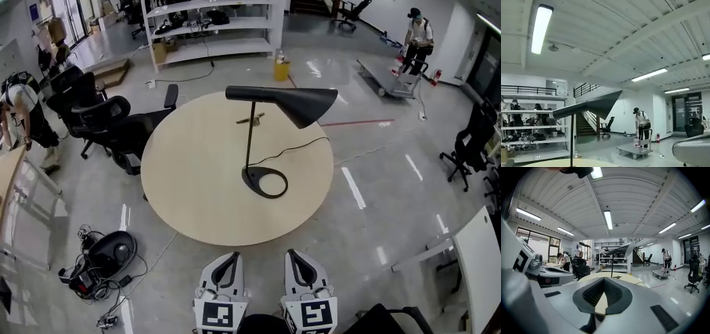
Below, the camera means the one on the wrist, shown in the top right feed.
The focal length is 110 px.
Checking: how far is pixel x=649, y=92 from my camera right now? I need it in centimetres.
Maybe 506.4 cm.
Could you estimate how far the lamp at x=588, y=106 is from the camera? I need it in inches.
19.4 in, roughly.
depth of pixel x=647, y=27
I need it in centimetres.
Looks like 216.4 cm.
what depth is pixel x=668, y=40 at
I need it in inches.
Depth: 101.1 in.
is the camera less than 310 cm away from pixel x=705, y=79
No
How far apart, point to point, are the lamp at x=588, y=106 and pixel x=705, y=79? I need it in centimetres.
About 583.7 cm, straight-line.
